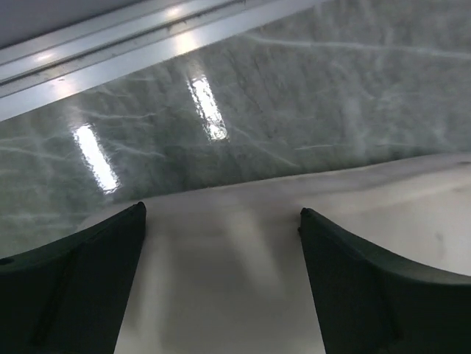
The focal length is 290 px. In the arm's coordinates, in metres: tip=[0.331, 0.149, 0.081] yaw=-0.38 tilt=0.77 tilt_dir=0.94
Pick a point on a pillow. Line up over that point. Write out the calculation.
Pillow: at (221, 287)
Where the gripper would land: (219, 208)
Offset right in the image ≈ -0.002 m
Offset up in the image ≈ -0.038 m
Image right, in the arm's axes = (cos(yaw), sin(yaw)) = (cos(-0.38), sin(-0.38)) = (0.929, -0.371)
Image up, in the arm's axes = (-sin(yaw), cos(yaw)) = (0.371, 0.929)
Move = offset right × image right + offset up × image up = -0.002 × (0.929, -0.371) + (-0.038) × (0.371, 0.929) = (-0.016, -0.035) m
New position = tip + move = (0.331, 0.149) + (-0.016, -0.035) = (0.315, 0.114) m
Length of the move = √((-0.016)² + (-0.035)²) = 0.038 m
Lined up to begin with (within 0.02 m)? 0.038 ≥ 0.02, so no
